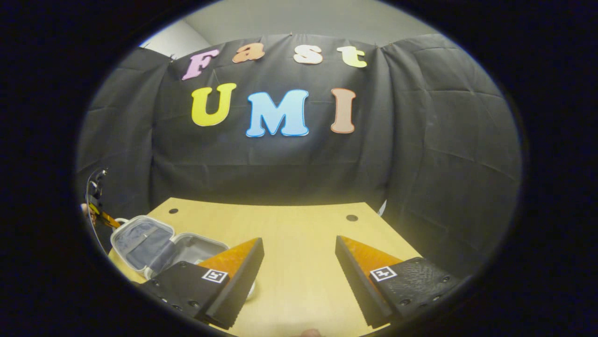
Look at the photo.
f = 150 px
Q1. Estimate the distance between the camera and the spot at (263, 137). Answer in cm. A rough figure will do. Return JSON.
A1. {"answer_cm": 77}

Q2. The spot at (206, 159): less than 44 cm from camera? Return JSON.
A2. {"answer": false}

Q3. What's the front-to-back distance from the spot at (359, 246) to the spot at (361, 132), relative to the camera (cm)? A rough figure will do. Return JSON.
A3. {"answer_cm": 69}

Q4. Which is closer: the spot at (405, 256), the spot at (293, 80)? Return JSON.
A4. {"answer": "spot at (405, 256)"}

